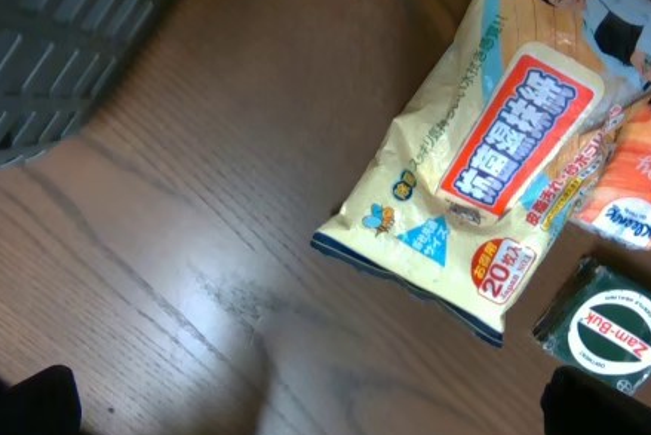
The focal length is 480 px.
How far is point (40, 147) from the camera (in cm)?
26.9
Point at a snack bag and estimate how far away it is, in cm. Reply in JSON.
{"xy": [567, 48], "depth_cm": 23.9}
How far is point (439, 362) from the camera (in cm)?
32.8
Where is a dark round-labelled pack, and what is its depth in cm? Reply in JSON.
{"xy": [610, 328], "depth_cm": 28.8}
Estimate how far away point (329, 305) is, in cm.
32.8
